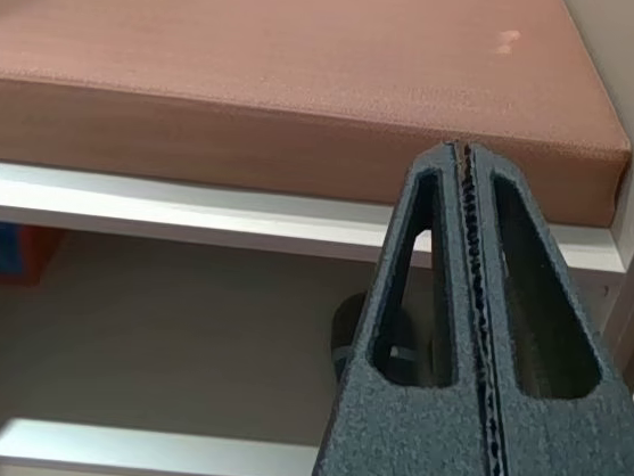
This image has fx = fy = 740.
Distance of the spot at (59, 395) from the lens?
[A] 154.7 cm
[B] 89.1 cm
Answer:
[B] 89.1 cm
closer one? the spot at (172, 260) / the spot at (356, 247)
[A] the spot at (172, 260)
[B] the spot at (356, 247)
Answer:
[B] the spot at (356, 247)
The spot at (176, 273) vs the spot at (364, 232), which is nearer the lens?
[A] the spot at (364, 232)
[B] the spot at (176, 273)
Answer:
[A] the spot at (364, 232)
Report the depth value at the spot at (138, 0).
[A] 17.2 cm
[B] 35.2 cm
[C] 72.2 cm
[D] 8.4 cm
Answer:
[C] 72.2 cm
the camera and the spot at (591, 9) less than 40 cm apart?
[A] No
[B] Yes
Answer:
[A] No
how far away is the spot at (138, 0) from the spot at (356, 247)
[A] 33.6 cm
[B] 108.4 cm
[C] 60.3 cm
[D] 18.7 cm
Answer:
[A] 33.6 cm
